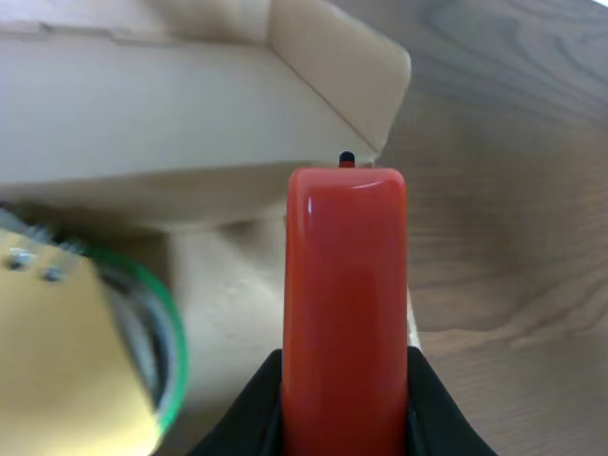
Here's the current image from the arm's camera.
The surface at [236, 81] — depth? 19.0 centimeters.
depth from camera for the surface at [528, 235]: 32.7 centimeters.
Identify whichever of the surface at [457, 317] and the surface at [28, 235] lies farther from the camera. The surface at [457, 317].
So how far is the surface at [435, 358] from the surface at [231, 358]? 13.7 centimeters.
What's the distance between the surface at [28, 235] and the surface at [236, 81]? 10.9 centimeters.
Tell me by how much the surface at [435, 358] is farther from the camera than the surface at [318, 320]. 20.2 centimeters.
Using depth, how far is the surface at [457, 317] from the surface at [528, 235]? 10.4 centimeters.
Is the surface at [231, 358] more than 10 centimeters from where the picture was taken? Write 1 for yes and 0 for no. 1
